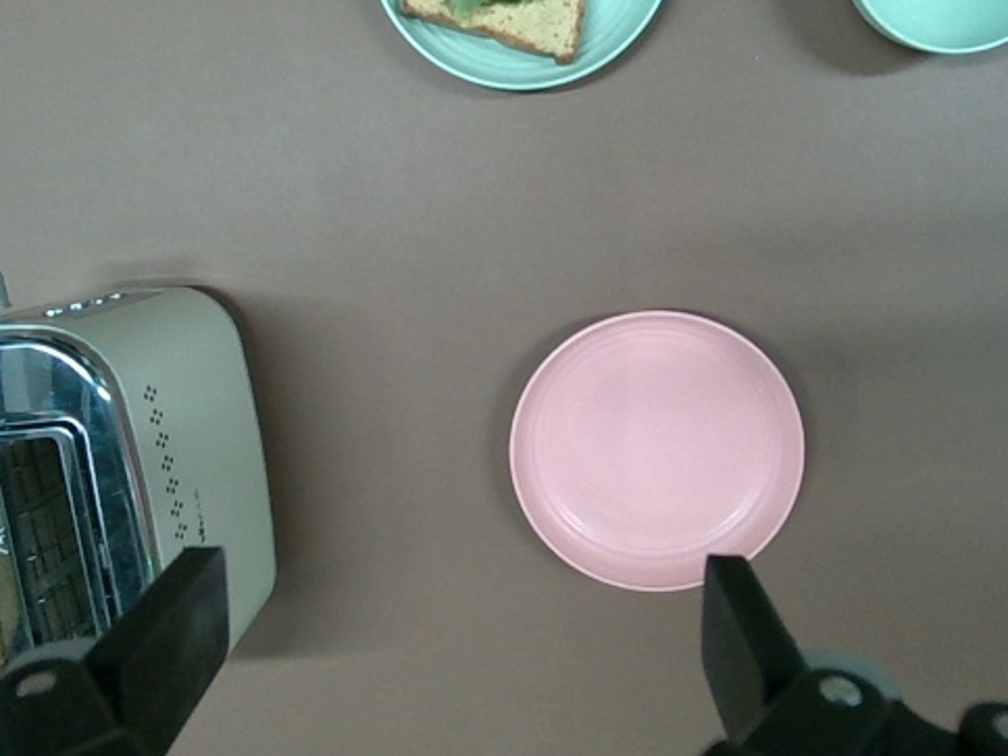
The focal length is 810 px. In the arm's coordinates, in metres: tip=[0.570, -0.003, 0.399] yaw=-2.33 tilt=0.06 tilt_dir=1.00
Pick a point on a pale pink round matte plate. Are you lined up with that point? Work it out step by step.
Pale pink round matte plate: pixel (659, 430)
Where the gripper would land: (539, 324)
Gap right in the picture: about 0.084 m
Gap up in the picture: about -0.075 m
Picture right, in the arm's axes = (cos(yaw), sin(yaw)) = (cos(-2.33), sin(-2.33)) = (-0.688, -0.725)
Picture up, in the arm's axes = (-sin(yaw), cos(yaw)) = (0.725, -0.688)
Move = gap right * picture right + gap up * picture up = 0.084 * (-0.688, -0.725) + (-0.075) * (0.725, -0.688) = (-0.112, -0.009) m
Target = tip + move = (0.570, -0.003) + (-0.112, -0.009) = (0.458, -0.012) m
Distance to move = sqrt((-0.112)^2 + (-0.009)^2) = 0.112 m
Lined up (within 0.02 m)? 0.112 >= 0.02, so no
